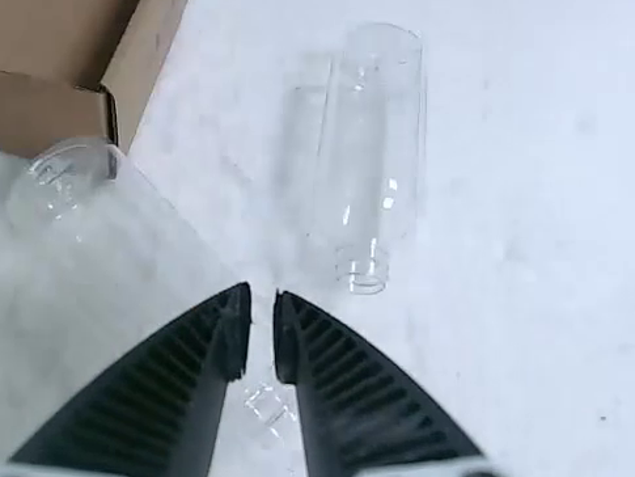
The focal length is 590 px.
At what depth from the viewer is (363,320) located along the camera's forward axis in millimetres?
238

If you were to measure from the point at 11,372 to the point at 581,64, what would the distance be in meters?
0.333

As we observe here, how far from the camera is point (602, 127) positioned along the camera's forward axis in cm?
32.7

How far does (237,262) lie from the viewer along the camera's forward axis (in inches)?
9.18

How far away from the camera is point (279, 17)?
304 millimetres

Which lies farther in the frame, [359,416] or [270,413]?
[270,413]

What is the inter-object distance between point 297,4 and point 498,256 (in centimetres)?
16.7

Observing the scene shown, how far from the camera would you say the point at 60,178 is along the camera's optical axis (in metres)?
0.236

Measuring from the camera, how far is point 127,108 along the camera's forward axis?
230 mm

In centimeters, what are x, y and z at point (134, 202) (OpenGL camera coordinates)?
(-7.5, 1.5, -23.9)

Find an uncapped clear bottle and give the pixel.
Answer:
[362, 153]

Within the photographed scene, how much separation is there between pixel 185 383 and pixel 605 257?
24.2 cm

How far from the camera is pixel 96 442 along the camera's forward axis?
0.086 meters

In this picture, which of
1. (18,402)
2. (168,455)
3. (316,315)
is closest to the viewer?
(168,455)

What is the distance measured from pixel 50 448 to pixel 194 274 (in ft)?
0.487

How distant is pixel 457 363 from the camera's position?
0.240 m

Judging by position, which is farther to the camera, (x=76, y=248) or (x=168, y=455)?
(x=76, y=248)

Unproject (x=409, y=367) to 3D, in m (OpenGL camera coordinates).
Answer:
(0.036, -0.050, -0.234)
